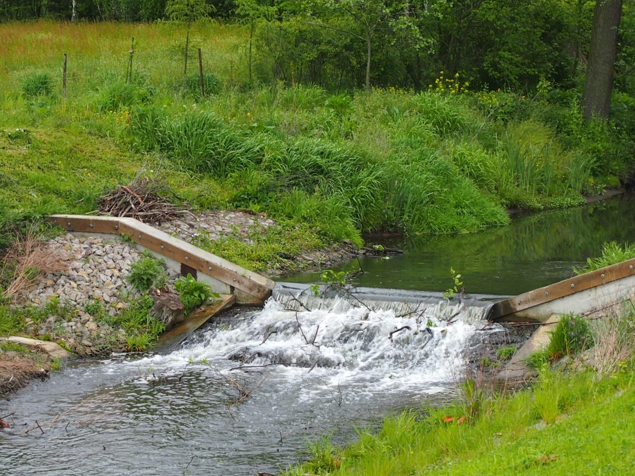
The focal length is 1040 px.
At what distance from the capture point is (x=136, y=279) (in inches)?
607

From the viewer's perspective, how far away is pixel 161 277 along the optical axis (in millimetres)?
15624

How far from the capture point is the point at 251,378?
42.5 ft

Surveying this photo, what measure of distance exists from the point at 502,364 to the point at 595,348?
5.73ft

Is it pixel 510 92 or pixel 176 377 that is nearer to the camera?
pixel 176 377

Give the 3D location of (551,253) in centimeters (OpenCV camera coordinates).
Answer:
(439, 29, 1968)

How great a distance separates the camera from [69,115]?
21566 mm

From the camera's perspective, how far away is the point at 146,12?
48263 millimetres

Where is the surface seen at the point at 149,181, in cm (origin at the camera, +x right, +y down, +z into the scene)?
(-305, -103, 1883)

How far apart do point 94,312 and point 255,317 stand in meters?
2.31

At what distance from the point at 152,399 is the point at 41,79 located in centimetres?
1466

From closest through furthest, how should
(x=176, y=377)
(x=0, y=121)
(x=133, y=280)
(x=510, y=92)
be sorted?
1. (x=176, y=377)
2. (x=133, y=280)
3. (x=0, y=121)
4. (x=510, y=92)

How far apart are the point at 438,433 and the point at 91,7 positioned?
5230 cm

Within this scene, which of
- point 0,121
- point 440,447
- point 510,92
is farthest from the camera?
point 510,92

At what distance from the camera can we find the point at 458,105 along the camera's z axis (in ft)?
89.1

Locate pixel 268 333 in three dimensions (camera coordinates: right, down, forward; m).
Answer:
(-0.68, 1.33, 14.43)

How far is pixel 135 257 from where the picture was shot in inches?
627

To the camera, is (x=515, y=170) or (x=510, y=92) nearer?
(x=515, y=170)

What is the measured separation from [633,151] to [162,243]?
18251 millimetres

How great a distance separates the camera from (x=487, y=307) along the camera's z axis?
14.3 metres

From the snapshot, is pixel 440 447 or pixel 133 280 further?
pixel 133 280

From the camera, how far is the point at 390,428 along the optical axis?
9.69m

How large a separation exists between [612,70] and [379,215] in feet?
35.7
